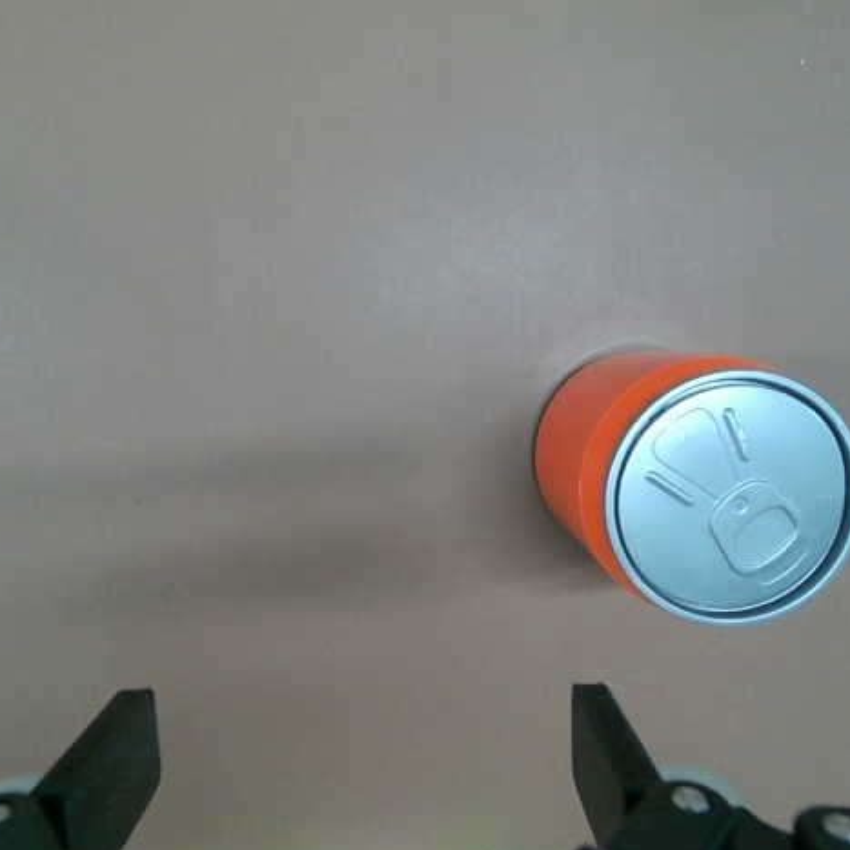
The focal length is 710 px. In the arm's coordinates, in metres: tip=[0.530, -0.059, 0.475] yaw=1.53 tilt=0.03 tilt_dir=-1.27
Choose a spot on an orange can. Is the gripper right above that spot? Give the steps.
Orange can: at (705, 474)
Where the gripper would land: (408, 439)
Error right in the image ≈ 0.188 m
Error up in the image ≈ 0.001 m
Image right, in the arm's axes = (cos(yaw), sin(yaw)) = (cos(1.53), sin(1.53)) = (0.041, 0.999)
Image up, in the arm's axes = (-sin(yaw), cos(yaw)) = (-0.999, 0.041)
Move = error right × image right + error up × image up = 0.188 × (0.041, 0.999) + 0.001 × (-0.999, 0.041) = (0.007, 0.188) m
Goal = tip + move = (0.530, -0.059) + (0.007, 0.188) = (0.537, 0.129) m
Length of the move = √(0.007² + 0.188²) = 0.188 m
Lined up (within 0.02 m)? 0.188 ≥ 0.02, so no
